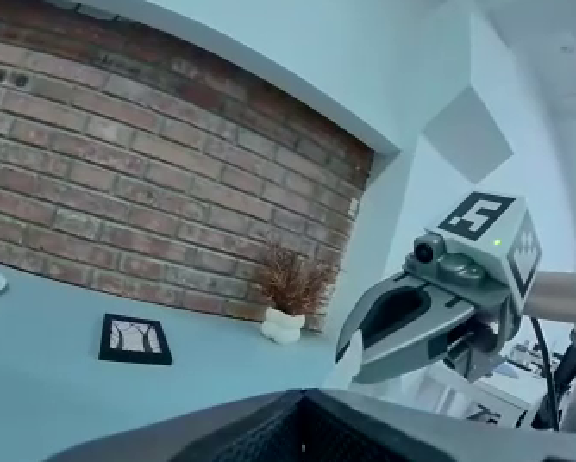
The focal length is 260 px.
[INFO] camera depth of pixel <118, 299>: 56.4 cm
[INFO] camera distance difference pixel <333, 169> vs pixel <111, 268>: 28.1 cm
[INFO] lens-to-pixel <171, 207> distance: 64.2 cm
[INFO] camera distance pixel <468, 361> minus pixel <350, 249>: -70.1 cm
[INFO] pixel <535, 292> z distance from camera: 17.2 cm
